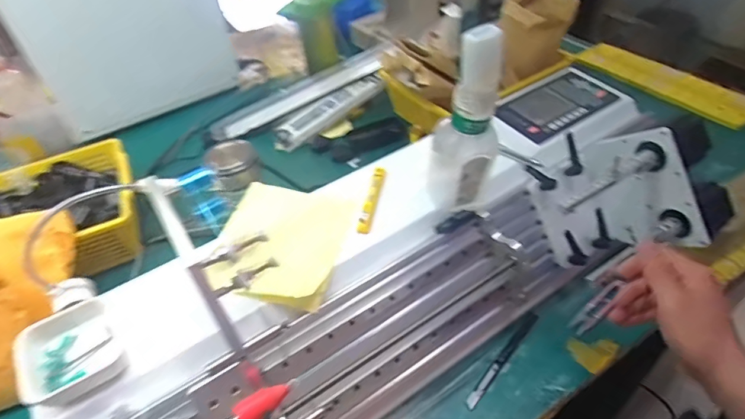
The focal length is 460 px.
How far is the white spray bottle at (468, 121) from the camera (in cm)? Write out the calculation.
Edge pixels: (484, 24), (454, 212)
Physical size across the view: about 19.7 cm
Size in the image = sqrt((484 - 454)^2 + (212 - 24)^2) = 190 px
Depth = focal length * physical size / size in the image = 460 * 19.7 / 190 = 47.7 cm
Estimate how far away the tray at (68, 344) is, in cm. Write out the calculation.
Edge pixels: (17, 391), (122, 346)
Physical size across the view: about 10.3 cm
Size in the image = sqrt((122 - 17)^2 + (391 - 346)^2) = 114 px
Depth = focal length * physical size / size in the image = 460 * 10.3 / 114 = 41.6 cm
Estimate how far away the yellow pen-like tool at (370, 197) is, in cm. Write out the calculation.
Edge pixels: (381, 167), (361, 233)
Physical size across the view: about 8.2 cm
Size in the image = sqrt((381 - 361)^2 + (233 - 167)^2) = 69 px
Depth = focal length * physical size / size in the image = 460 * 8.2 / 69 = 54.7 cm
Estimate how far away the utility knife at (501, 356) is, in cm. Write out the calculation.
Edge pixels: (535, 313), (467, 408)
Physical size across the view: about 13.9 cm
Size in the image = sqrt((535 - 467)^2 + (408 - 313)^2) = 117 px
Depth = focal length * physical size / size in the image = 460 * 13.9 / 117 = 54.6 cm
